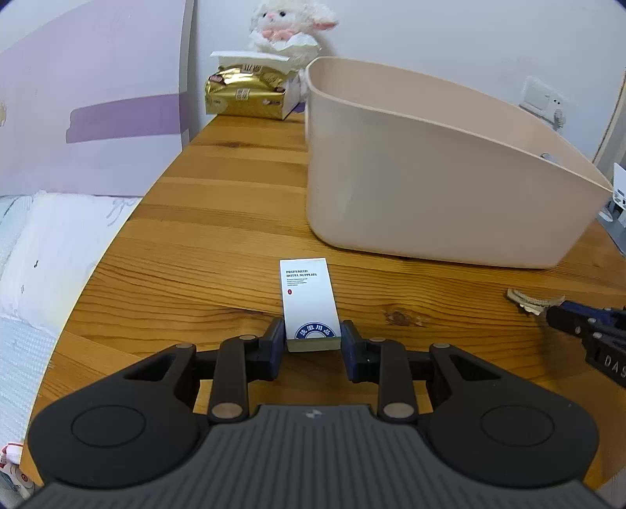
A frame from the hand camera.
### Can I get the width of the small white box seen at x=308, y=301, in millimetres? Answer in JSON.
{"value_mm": 30}

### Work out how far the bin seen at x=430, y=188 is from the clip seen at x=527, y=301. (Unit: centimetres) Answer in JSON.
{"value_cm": 15.1}

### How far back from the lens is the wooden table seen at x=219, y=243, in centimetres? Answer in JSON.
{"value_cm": 22.9}

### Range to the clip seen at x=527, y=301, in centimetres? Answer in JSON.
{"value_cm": 20.9}

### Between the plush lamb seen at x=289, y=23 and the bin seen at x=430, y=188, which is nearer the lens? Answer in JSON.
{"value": "bin"}

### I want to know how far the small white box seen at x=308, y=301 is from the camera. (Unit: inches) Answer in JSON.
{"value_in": 6.5}

